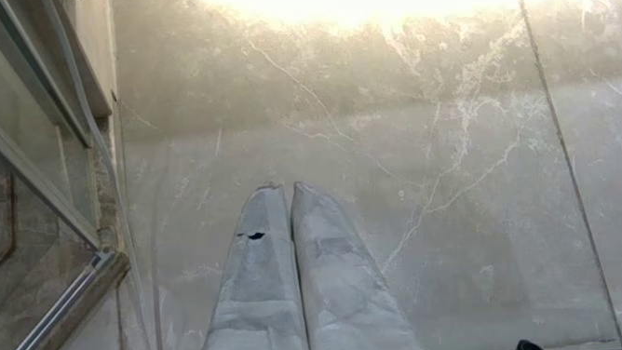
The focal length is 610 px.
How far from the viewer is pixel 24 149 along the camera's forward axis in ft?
1.443

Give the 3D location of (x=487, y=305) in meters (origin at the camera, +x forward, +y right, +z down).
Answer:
(0.744, 0.204, 0.158)

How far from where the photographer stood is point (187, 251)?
2.365 feet

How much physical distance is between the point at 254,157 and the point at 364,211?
0.155 m

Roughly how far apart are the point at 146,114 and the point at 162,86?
0.148 feet

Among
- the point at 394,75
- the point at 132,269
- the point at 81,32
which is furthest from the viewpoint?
the point at 394,75

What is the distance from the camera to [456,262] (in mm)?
759

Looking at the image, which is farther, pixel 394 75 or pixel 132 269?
pixel 394 75

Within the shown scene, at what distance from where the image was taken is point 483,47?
0.875m

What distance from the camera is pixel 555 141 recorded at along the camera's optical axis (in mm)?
835

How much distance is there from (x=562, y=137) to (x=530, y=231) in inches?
5.48

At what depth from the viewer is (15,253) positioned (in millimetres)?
661

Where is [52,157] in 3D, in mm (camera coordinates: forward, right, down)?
(526, -236, -16)

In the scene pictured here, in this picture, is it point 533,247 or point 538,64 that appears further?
point 538,64

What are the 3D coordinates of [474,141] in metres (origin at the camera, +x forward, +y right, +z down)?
(0.822, 0.202, -0.039)

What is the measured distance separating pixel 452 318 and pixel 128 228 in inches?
15.88

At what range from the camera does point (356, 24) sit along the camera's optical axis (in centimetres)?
86.6

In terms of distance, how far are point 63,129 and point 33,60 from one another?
101 millimetres

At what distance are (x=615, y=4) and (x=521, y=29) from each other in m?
0.142

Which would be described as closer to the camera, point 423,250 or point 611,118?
point 423,250

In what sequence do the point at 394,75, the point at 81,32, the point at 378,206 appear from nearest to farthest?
the point at 81,32 < the point at 378,206 < the point at 394,75

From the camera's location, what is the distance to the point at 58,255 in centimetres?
65.8

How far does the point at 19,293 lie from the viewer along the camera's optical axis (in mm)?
637
